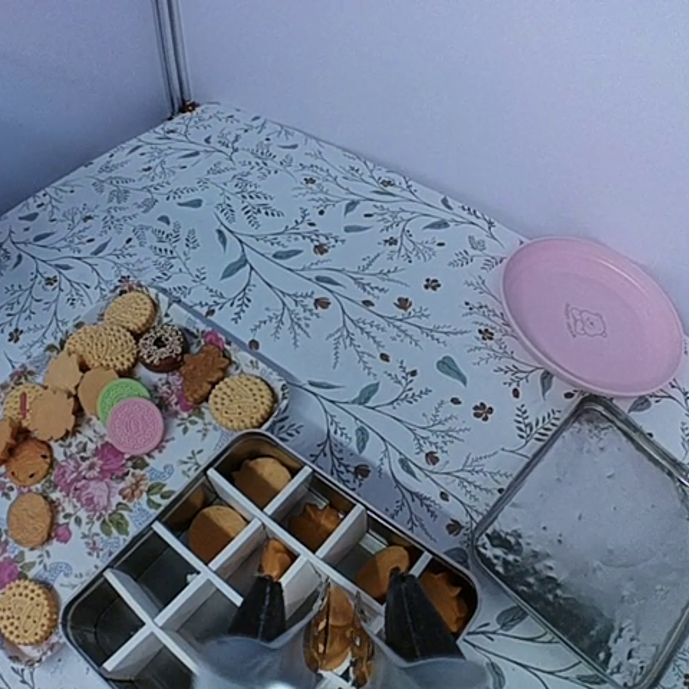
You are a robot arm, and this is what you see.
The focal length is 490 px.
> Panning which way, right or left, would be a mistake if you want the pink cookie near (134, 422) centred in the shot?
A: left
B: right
B
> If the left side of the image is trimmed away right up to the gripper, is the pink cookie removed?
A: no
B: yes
B
